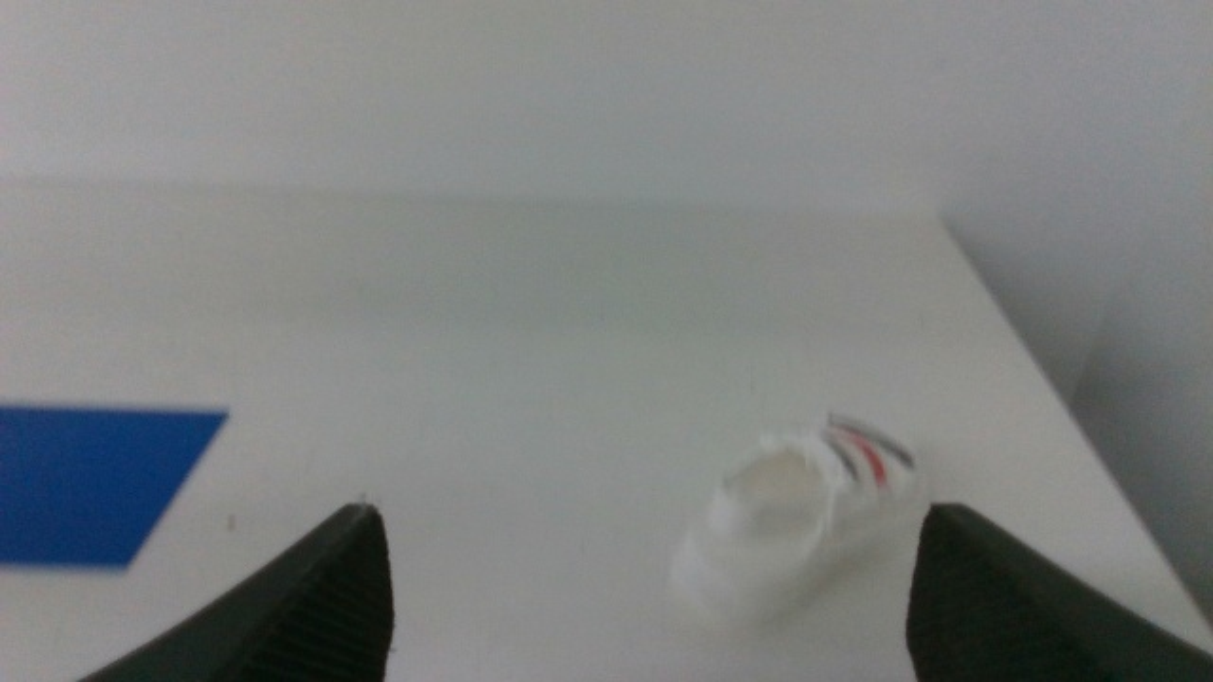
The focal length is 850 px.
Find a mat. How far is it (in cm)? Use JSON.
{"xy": [95, 482], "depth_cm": 35.7}
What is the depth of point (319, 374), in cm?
43.1
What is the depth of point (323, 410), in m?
0.406
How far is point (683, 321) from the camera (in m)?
0.487
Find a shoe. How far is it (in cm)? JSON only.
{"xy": [800, 521], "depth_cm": 29.9}
